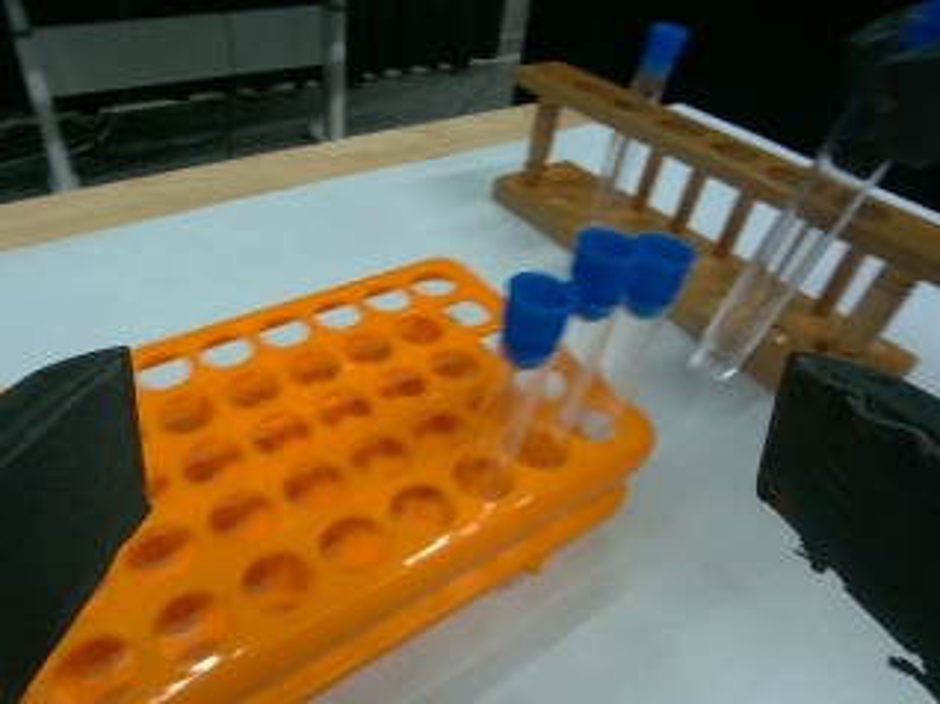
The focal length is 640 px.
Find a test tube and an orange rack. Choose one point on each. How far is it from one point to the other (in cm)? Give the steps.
Test tube: at (539, 306), depth ≈ 14.9 cm
Orange rack: at (314, 545), depth ≈ 17.1 cm
Offset across the image ≈ 8.3 cm
Depth offset = 17.1 − 14.9 = 2.2 cm
Total distance = √(offset across the image² + depth offset²) = √(8.3² + 2.2²) = 8.6 cm
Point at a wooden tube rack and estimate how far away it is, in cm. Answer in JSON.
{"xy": [923, 252], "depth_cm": 23.8}
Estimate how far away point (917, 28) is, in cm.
13.5
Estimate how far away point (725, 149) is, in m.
0.305
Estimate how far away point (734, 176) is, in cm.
28.7
